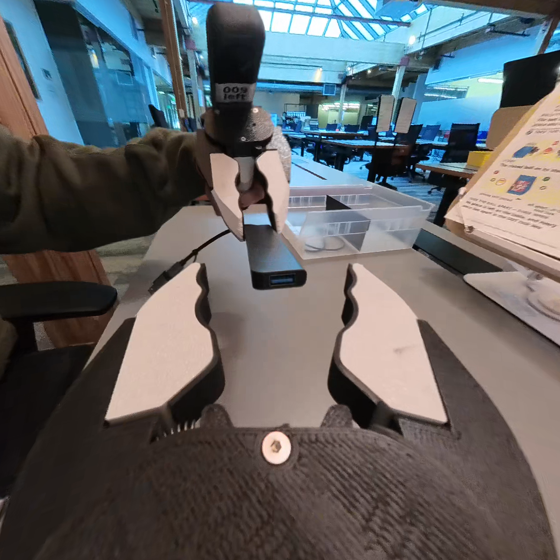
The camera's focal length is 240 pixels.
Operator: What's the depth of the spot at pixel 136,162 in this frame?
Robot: approx. 302 millimeters
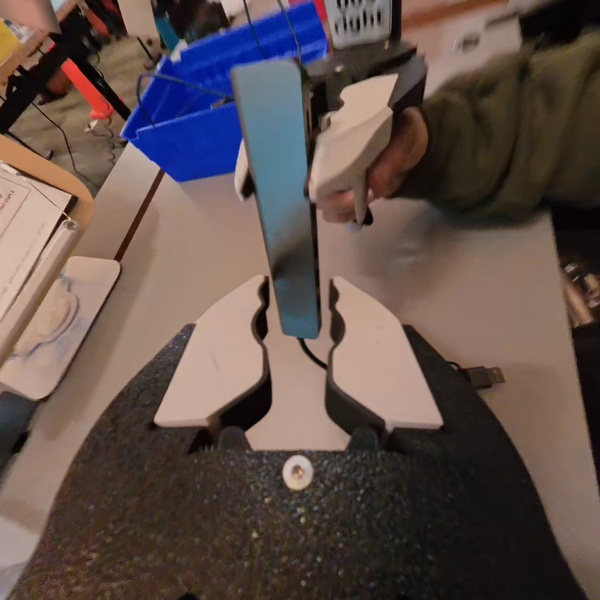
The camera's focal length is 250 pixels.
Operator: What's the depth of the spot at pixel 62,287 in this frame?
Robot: approx. 436 millimeters
